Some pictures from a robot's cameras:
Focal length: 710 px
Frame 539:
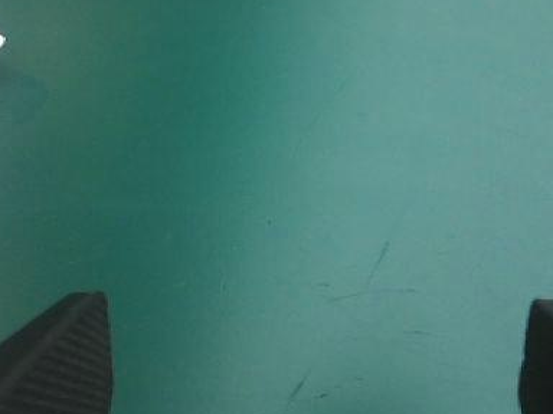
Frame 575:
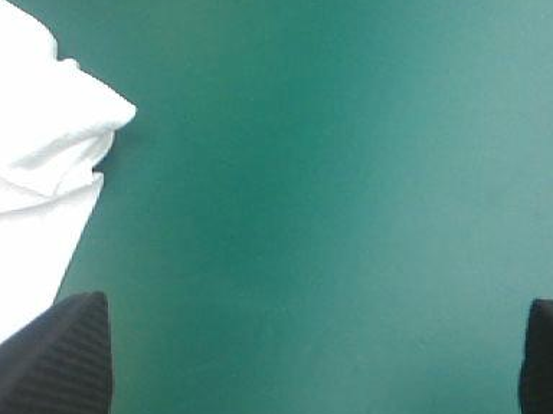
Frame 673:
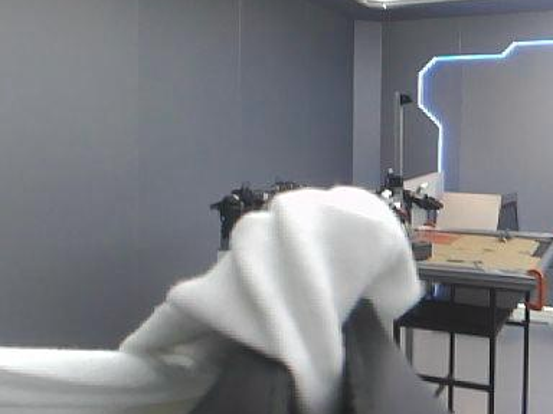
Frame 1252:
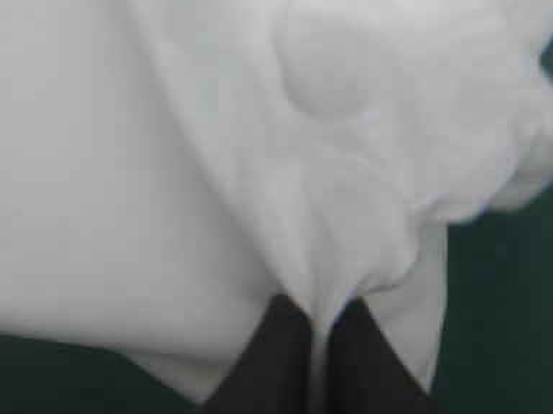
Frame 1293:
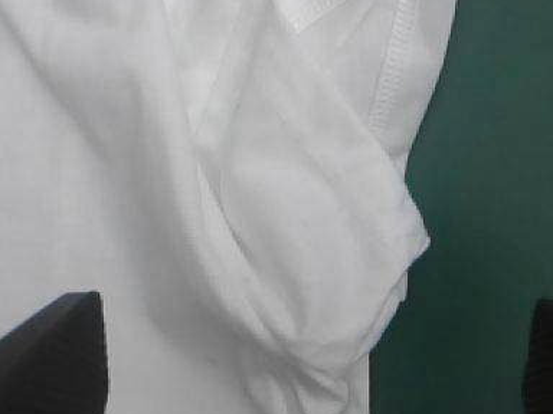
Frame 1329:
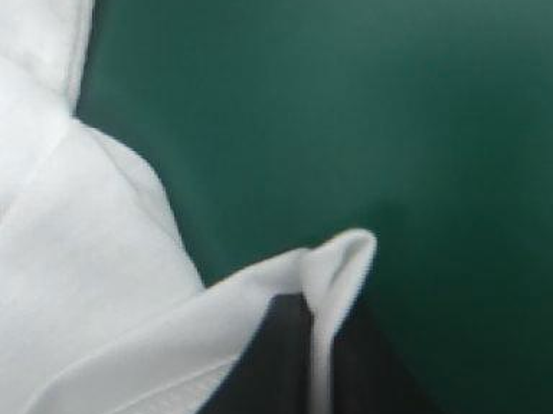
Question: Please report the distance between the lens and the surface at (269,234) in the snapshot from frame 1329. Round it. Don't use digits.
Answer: thirteen centimetres

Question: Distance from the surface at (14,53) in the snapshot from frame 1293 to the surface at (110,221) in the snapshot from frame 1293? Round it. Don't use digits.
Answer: eight centimetres

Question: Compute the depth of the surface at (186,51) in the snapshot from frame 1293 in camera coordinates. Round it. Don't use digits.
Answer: twenty-eight centimetres

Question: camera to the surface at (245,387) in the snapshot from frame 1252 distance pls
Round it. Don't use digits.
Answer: nine centimetres

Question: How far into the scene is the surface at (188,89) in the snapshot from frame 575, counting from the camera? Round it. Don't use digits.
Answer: forty-one centimetres

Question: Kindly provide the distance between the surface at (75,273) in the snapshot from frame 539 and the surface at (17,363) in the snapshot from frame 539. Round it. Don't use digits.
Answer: thirty-three centimetres

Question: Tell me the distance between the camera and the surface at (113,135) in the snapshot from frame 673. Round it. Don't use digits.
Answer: three hundred three centimetres

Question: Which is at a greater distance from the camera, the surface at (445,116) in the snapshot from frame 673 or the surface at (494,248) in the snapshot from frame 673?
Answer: the surface at (445,116) in the snapshot from frame 673

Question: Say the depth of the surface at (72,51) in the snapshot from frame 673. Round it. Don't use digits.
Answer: two hundred eighty centimetres

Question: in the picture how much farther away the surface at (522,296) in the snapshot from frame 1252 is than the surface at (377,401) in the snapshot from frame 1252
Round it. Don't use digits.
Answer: fifteen centimetres

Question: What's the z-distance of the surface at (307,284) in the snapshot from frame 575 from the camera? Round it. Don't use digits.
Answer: thirty-seven centimetres

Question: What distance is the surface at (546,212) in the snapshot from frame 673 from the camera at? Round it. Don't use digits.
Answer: four hundred seventy-four centimetres

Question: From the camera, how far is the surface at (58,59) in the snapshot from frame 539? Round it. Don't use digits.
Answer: forty-five centimetres

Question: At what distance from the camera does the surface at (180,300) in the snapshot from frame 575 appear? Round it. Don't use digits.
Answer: thirty-eight centimetres

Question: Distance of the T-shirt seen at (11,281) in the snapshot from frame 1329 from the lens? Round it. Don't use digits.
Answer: fourteen centimetres

